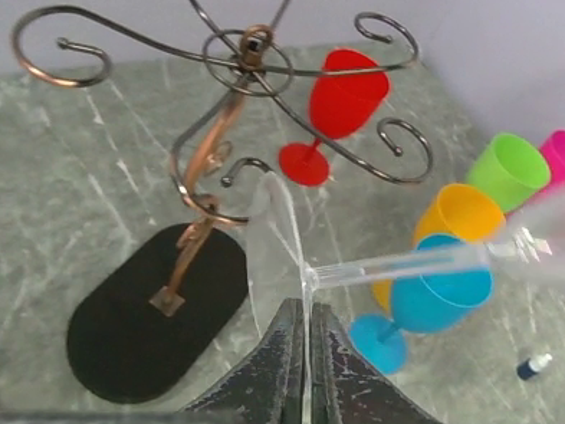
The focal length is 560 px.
What depth does the camera see the spot at pixel x=161, y=26 at? A rough figure will do.
approximately 76 cm
How far away from the viewer does the spot at pixel x=469, y=197 sit? A rough figure will do.
approximately 61 cm
Between the spot at pixel x=69, y=407 and the spot at pixel x=289, y=337, which is nearer the lens?
the spot at pixel x=289, y=337
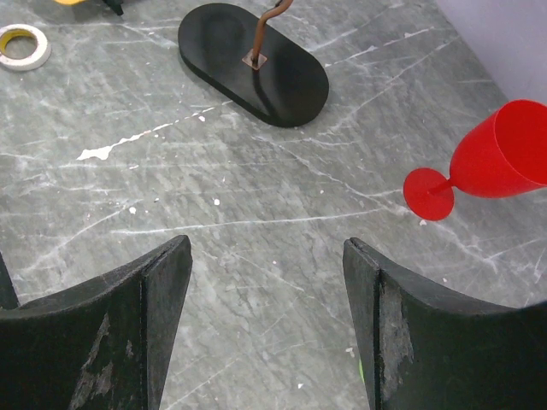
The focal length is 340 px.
What depth does the camera see the spot at pixel x=38, y=90 at? A rough figure will do.
approximately 40 cm
How far away from the viewer does the spot at pixel x=324, y=221 sit? A rough figure will do.
approximately 42 cm
Between the spot at pixel x=440, y=305 and the spot at pixel x=286, y=93, which is nearer the lens?
the spot at pixel x=440, y=305
